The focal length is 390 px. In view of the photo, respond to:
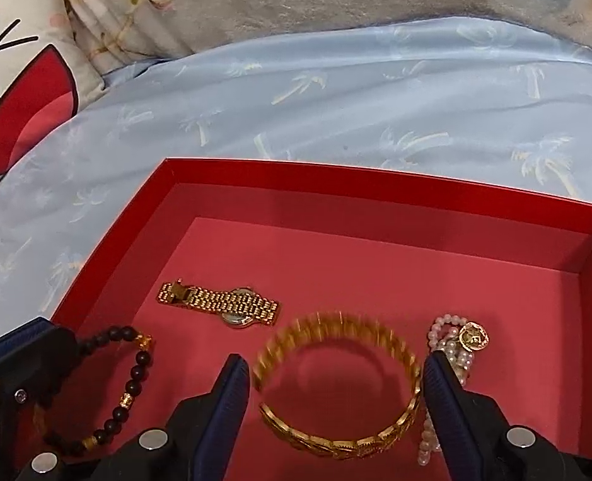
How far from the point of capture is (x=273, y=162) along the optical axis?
197 millimetres

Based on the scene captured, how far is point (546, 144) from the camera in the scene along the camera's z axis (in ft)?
0.657

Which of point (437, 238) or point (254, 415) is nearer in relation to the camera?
point (254, 415)

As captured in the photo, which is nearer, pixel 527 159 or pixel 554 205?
pixel 554 205

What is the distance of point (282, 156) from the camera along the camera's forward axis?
0.258 meters

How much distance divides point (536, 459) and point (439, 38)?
32.2 centimetres

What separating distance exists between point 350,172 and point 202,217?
111 mm

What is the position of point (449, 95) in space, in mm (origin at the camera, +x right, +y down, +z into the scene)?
(102, -101, 240)

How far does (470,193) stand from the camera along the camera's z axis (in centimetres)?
16.2

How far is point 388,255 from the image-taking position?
0.655 ft

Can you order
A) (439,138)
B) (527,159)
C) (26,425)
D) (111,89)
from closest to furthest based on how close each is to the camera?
(26,425)
(527,159)
(439,138)
(111,89)

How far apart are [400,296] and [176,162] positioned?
5.76 inches

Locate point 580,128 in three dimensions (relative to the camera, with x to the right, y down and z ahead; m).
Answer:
(0.182, -0.078, 0.198)

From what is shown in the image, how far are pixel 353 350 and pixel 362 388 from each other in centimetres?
1.9

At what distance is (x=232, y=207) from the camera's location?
0.763 feet

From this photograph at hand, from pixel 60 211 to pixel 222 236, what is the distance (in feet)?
0.606

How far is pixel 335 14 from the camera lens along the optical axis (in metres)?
0.333

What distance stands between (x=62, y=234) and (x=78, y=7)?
0.378m

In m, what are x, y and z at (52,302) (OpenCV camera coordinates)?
(-0.175, 0.041, 0.237)

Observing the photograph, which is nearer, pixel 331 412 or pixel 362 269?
pixel 331 412

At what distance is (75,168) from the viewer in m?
0.342

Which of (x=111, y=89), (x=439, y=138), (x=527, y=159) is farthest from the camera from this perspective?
(x=111, y=89)

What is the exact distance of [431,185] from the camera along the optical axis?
0.168 m
